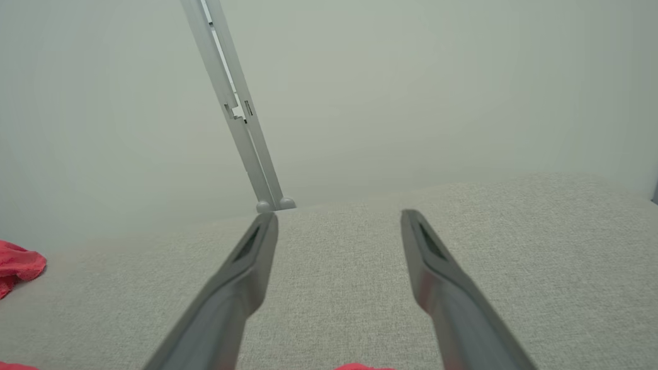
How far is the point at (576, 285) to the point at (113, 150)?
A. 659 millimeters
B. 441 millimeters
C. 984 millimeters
C. 984 millimeters
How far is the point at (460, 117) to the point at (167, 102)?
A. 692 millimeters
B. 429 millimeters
A. 692 millimeters
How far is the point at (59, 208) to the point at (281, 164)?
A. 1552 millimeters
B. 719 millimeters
B. 719 millimeters
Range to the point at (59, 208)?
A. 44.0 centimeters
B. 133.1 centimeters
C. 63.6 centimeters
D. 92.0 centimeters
D. 92.0 centimeters
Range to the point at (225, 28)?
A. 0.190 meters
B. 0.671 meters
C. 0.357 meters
B. 0.671 meters
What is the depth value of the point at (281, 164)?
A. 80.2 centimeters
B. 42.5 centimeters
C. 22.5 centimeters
A. 80.2 centimeters
